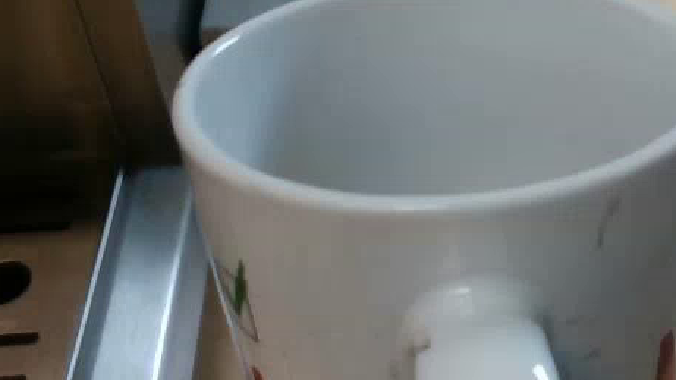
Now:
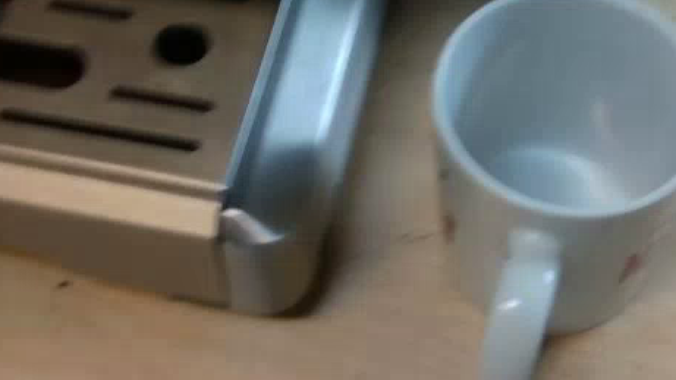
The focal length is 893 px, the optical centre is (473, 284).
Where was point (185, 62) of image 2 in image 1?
[4, 300]
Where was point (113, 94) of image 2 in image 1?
out of view
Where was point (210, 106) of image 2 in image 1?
[36, 338]
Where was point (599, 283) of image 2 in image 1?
out of view
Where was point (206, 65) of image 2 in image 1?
[27, 299]
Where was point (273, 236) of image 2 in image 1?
out of view
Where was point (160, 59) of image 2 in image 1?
out of view
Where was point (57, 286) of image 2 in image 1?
out of view
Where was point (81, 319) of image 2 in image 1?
out of view
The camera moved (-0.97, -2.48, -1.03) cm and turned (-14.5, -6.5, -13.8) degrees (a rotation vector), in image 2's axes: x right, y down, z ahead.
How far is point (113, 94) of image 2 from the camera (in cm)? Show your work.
In image 1: out of view, so can't triangulate
Estimated depth: about 29.4 cm
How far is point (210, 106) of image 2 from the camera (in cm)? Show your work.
In image 1: (36, 338)
Lens distortion: small
With the camera's turn undone = (36, 338) rotated by (14.5, 6.5, 13.8) degrees = (171, 21)
Parallax in y = 21 - 106 = -85 px
Pixels from centre = 21 - 284 = -263 px
Depth = (focal length * move down - pixels from centre * move ahead) / parallax = (893 * (-2.48) - (-263) * (-1.03)) / (-85) = (-2214.64 - 270.89) / (-85) = -2485.53 / (-85) = 29.2 cm
